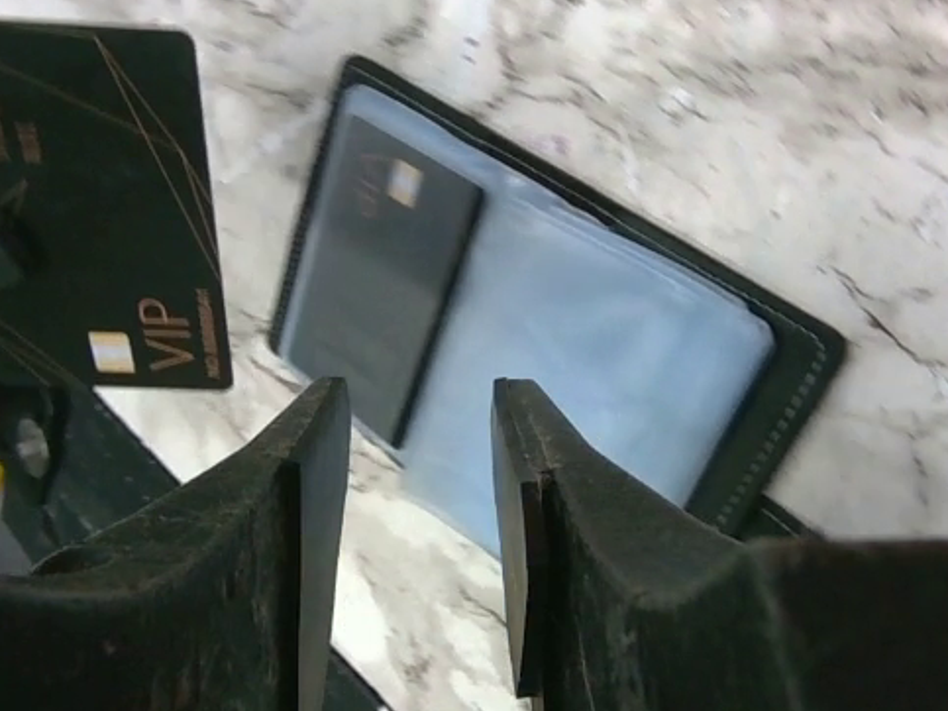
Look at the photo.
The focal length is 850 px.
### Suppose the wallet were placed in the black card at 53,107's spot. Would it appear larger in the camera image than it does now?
yes

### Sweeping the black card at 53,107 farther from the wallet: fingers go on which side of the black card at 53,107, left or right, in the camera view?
right

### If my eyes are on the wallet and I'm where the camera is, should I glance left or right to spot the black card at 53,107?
left

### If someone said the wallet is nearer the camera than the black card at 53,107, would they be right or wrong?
wrong

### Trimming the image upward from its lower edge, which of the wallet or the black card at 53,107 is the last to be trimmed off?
the black card

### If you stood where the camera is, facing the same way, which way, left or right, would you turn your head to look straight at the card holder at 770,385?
right

